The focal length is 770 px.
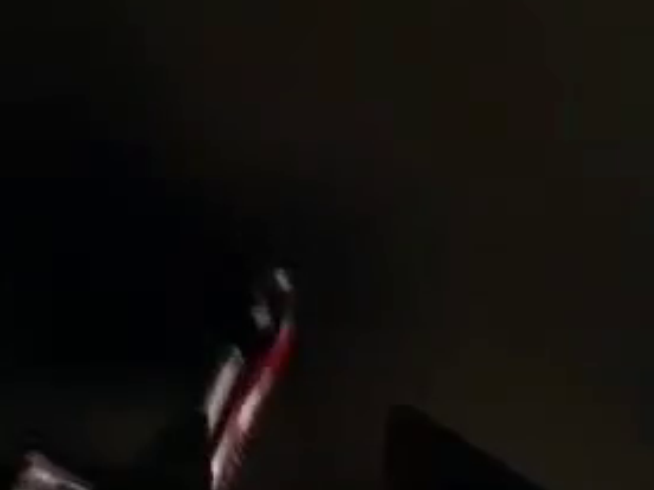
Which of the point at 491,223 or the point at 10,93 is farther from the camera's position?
the point at 491,223

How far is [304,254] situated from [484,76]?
4.1cm

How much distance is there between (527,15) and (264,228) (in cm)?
5.4

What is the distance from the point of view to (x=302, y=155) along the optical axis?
0.408ft

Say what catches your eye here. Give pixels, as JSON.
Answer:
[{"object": "red band", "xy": [259, 387]}]

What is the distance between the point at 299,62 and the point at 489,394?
0.068 metres

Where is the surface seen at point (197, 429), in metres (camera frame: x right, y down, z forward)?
(-0.016, 0.023, 0.095)

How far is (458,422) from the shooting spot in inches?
5.63

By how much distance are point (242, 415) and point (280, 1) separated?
6.5 cm

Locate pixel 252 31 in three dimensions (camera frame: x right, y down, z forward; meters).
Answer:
(-0.012, -0.032, 0.119)

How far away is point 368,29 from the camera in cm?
12.5

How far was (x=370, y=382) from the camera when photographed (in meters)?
0.135

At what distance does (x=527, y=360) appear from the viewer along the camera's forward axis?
14.5 cm

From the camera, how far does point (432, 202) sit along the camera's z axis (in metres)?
0.133

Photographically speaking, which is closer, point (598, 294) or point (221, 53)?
point (221, 53)

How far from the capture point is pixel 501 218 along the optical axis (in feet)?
0.453

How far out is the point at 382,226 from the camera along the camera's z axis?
13.1cm
